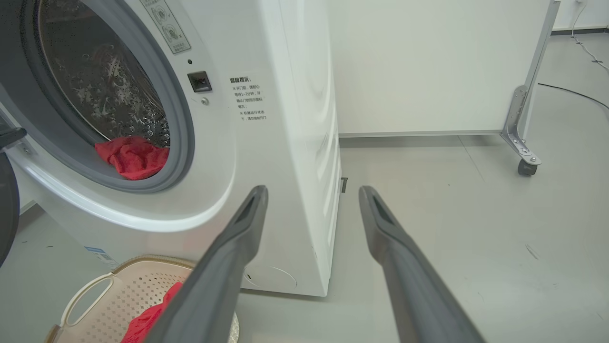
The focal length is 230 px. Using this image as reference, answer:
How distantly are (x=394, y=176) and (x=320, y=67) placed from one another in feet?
1.719

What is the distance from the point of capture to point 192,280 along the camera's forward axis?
0.216 ft

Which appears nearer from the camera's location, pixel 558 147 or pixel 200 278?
pixel 200 278

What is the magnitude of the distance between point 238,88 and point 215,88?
0.133 feet

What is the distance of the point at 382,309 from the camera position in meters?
0.491

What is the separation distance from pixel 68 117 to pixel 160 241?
0.925 ft

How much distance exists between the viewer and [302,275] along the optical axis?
45.8 centimetres

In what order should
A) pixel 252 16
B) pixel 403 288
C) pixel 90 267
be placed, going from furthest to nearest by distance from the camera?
pixel 90 267, pixel 252 16, pixel 403 288

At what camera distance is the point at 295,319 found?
0.504m

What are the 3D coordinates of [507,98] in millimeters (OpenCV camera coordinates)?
(688, -293, 748)

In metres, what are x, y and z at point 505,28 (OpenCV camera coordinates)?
(0.590, -0.458, 0.636)

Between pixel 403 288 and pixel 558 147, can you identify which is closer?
pixel 403 288

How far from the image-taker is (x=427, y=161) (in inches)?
34.00

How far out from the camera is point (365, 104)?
0.854 metres

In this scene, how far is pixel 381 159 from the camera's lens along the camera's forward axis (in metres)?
0.929

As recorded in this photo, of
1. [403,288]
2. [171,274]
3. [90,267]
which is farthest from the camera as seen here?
[90,267]

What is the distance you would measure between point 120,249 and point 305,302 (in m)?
0.444

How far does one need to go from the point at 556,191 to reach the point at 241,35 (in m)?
0.941

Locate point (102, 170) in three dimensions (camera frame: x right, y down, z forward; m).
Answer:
(-0.358, -0.029, 0.410)

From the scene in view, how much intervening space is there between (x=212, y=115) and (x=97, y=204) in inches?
14.39

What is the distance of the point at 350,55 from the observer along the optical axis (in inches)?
30.12

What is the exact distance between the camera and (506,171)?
754 mm
